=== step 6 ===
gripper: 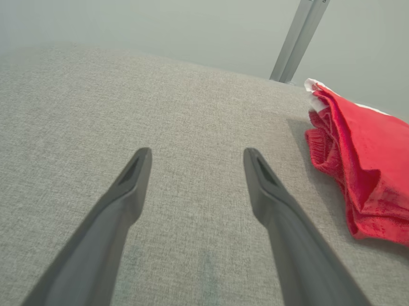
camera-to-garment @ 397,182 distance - 16.7 cm
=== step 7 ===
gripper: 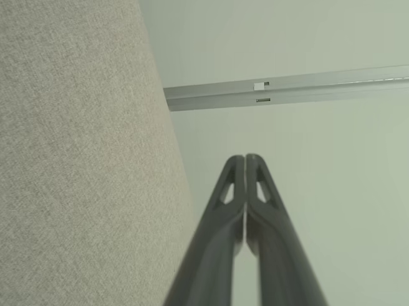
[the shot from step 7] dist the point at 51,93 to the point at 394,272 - 116.2 cm
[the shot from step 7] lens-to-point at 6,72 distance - 17.3 cm
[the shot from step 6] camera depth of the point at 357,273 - 16.7 cm
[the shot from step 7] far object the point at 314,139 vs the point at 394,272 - the point at 394,272
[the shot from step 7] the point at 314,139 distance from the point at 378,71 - 22.0 cm
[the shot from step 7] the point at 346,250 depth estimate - 95.7 cm
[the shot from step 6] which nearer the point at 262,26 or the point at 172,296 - the point at 172,296
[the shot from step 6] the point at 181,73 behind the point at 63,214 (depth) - 18.3 cm
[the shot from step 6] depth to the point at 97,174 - 18.0 cm
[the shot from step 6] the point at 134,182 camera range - 8.1 cm
